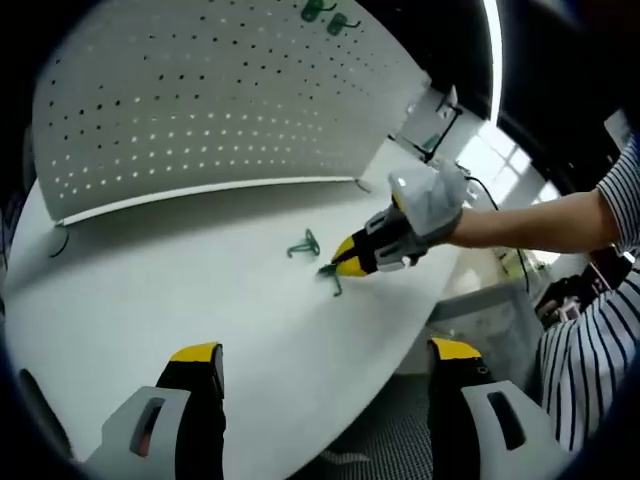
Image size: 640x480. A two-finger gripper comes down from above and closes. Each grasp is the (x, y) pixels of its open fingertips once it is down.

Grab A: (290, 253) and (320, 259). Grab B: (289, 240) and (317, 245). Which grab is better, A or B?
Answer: B

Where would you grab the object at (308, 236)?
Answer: [[287, 256], [322, 245]]

